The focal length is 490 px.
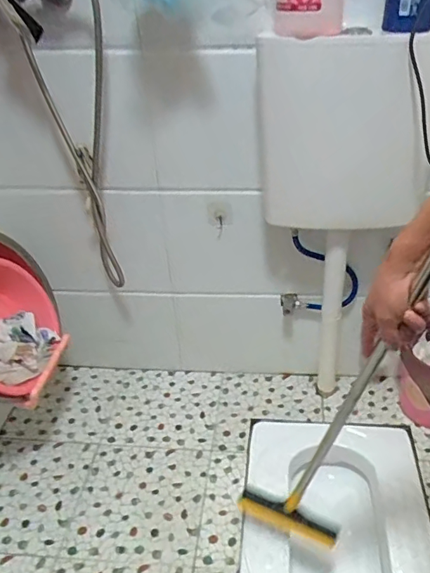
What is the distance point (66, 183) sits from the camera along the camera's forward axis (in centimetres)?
116.7

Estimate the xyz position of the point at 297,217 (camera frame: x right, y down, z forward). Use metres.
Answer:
(0.181, -0.149, 1.071)

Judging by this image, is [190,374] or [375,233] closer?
[375,233]

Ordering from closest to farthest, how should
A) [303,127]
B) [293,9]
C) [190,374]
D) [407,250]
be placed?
[407,250] → [293,9] → [303,127] → [190,374]

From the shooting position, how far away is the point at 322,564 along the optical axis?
1136mm

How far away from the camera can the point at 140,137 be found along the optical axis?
1264 millimetres

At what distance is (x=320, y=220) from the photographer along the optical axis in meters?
1.08

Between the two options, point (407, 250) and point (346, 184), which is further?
point (346, 184)

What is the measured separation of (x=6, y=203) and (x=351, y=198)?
0.80 m

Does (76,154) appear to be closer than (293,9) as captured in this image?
No

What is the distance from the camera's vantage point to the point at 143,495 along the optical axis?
3.799 ft

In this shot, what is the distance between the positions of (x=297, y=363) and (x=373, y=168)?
2.132ft

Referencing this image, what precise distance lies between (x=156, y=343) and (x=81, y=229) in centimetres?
43.1

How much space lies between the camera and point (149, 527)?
3.586 ft

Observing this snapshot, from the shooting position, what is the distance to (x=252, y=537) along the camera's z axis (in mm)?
1054

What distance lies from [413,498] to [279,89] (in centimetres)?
96.4

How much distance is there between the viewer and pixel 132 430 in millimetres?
1321

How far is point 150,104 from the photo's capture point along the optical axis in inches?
46.03

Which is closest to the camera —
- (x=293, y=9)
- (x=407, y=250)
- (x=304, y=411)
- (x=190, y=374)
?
(x=407, y=250)

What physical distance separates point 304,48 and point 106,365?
101.5 cm

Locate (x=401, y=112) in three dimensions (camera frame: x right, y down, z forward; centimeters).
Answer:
(38.5, -35.8, 101.2)

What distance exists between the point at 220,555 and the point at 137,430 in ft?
1.34

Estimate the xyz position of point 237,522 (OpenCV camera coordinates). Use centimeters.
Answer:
(5.2, 53.9, 109.0)
